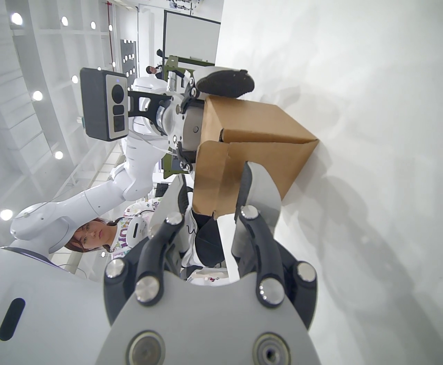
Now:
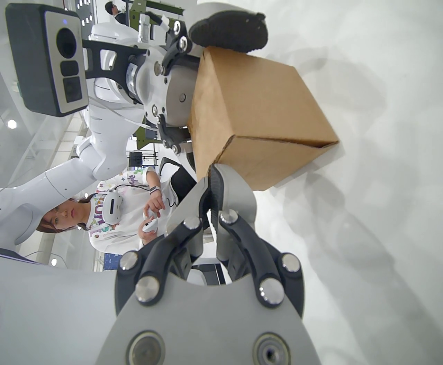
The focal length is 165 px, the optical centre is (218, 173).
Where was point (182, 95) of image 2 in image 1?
[195, 127]
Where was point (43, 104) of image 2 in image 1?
[98, 132]
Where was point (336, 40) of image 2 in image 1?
[305, 80]
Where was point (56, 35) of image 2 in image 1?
[112, 89]
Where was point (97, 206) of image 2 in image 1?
[122, 229]
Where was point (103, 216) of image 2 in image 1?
[126, 240]
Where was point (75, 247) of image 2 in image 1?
[96, 274]
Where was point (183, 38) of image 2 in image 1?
[194, 88]
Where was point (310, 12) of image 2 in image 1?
[288, 62]
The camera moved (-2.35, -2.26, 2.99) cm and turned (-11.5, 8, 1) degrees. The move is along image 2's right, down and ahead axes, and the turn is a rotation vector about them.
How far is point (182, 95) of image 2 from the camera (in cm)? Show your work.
In image 1: (195, 127)
Lens distortion: small
With the camera's turn undone = (195, 127) rotated by (11.5, -8, -1) degrees = (167, 87)
Shift in x = 167 − 182 = -15 px
Pixels from centre = 167 − 218 = -51 px
Depth = (focal length × move right − pixels from centre × move ahead) ÷ shift = (165 × (-2.35) − (-51) × 2.99) ÷ (-15) = (-387.75 − (-152.49)) ÷ (-15) = -235.26 ÷ (-15) = 15.7 cm
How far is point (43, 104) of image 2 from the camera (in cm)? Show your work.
In image 1: (98, 132)
Lens distortion: too large to triangulate
Depth by eye ≈ 10.1 cm
